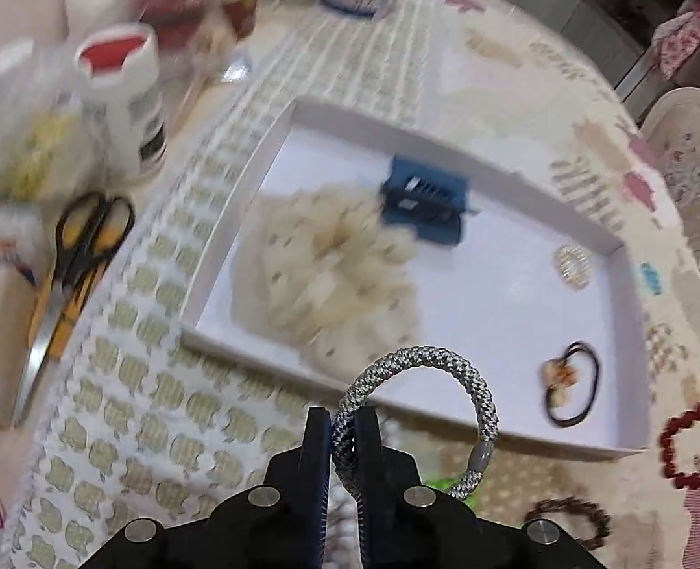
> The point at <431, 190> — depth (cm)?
Approx. 28.6 centimetres.
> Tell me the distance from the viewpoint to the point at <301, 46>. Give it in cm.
Approx. 39.6 centimetres.
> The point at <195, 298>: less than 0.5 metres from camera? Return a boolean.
True
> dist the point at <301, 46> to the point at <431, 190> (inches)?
Approx. 10.1 inches.
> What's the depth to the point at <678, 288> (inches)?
Approx. 15.3 inches.
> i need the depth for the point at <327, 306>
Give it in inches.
Approx. 8.6 inches.
